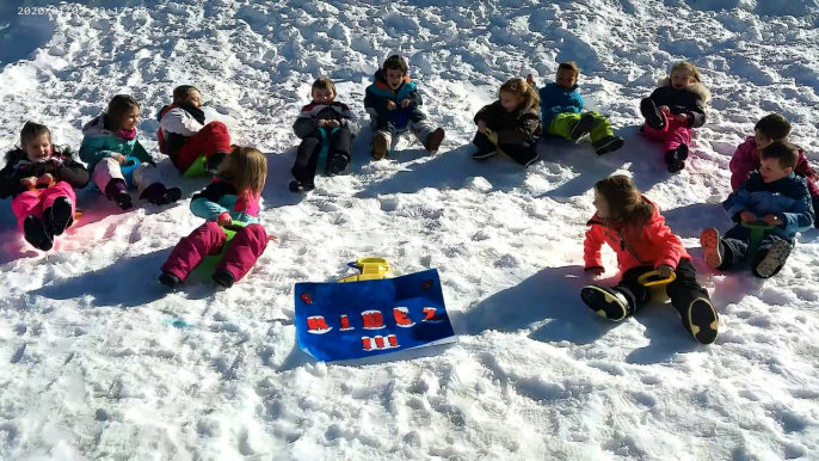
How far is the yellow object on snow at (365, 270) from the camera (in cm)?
514.5
